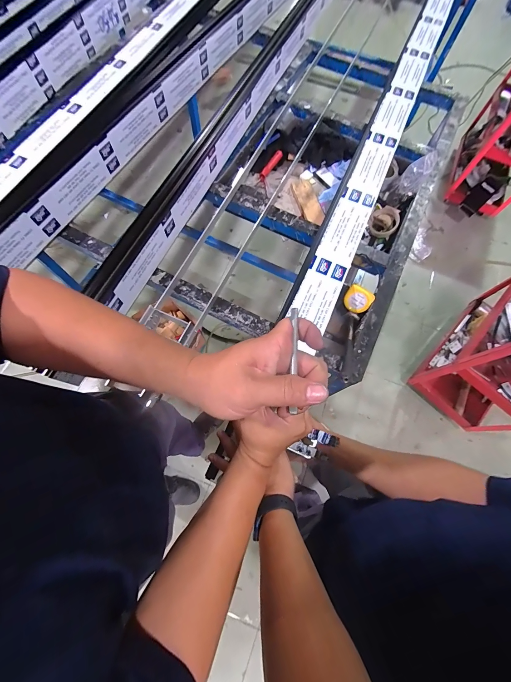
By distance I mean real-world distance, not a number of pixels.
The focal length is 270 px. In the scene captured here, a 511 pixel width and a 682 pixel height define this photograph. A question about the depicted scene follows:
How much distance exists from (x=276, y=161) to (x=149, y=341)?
94.0 centimetres

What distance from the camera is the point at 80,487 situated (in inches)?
9.99

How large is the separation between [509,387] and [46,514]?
1524 mm

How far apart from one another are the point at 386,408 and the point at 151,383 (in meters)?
1.485

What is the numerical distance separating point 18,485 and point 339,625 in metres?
0.273

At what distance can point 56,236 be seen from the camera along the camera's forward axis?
0.723 m

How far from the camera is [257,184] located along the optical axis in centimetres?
94.0

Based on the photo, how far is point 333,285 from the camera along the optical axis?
2.127 feet

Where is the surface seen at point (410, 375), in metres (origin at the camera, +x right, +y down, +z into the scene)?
(0.852, 0.188, 1.473)

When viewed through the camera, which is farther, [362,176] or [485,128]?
[485,128]

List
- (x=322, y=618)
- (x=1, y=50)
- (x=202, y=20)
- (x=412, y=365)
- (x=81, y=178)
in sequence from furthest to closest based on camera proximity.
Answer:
(x=412, y=365), (x=202, y=20), (x=1, y=50), (x=81, y=178), (x=322, y=618)

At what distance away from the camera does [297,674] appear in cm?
19.8

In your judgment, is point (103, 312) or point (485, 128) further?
point (485, 128)

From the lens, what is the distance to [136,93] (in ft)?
2.643

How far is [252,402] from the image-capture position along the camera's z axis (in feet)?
0.701

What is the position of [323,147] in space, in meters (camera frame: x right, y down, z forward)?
(0.241, -0.686, 0.953)

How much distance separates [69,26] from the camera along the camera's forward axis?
87.9 centimetres

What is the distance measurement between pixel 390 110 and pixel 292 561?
123.2cm

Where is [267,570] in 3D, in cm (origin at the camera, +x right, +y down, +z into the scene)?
(1.4, 25.1, 29.4)

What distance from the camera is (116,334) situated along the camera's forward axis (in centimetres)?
26.3

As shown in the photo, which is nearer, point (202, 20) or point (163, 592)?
point (163, 592)

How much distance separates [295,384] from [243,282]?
1.555 meters

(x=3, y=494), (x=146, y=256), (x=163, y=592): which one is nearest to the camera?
(x=3, y=494)
